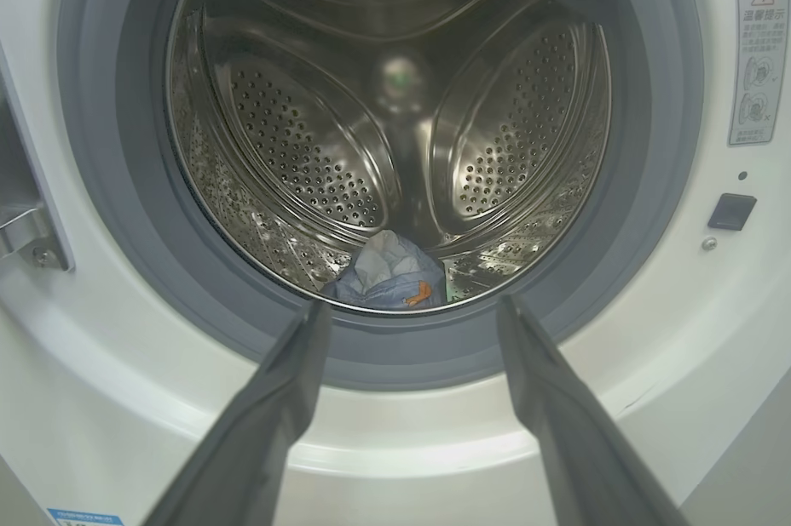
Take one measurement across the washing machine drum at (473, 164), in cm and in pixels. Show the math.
Actual size ≈ 31.4 cm
Endpoints: (79, 164), (689, 164)
Size in the image = 689 - 79 = 610 px
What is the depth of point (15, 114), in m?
0.189
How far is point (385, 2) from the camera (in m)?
0.466
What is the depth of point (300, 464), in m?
0.315
